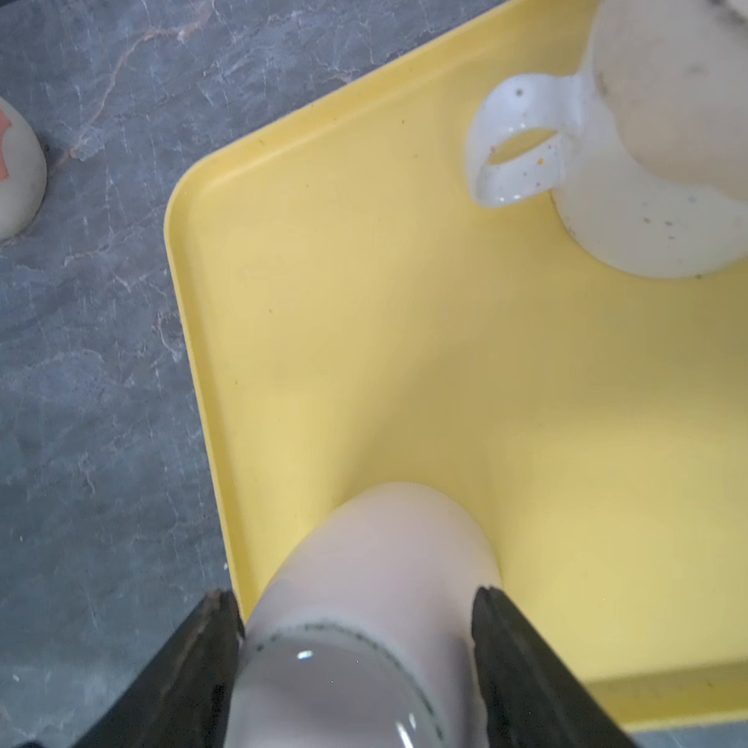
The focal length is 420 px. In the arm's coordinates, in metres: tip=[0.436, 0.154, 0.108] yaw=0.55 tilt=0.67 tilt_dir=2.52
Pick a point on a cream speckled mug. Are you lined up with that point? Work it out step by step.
Cream speckled mug: pixel (677, 163)
Going straight down, the gripper lands at: (349, 609)
Offset right in the picture ≈ 0.081 m
Offset up in the picture ≈ 0.102 m
Picture right, in the arm's axes = (cos(yaw), sin(yaw)) = (cos(0.55), sin(0.55)) = (0.853, 0.523)
Picture up, in the arm's axes = (-sin(yaw), cos(yaw)) = (-0.523, 0.853)
Move = offset right × picture right + offset up × picture up = 0.081 × (0.853, 0.523) + 0.102 × (-0.523, 0.853) = (0.016, 0.129) m
New position = tip + move = (0.436, 0.154) + (0.016, 0.129) = (0.452, 0.283) m
Length of the move = √(0.016² + 0.129²) = 0.130 m
Lined up (within 0.02 m)? 0.130 ≥ 0.02, so no
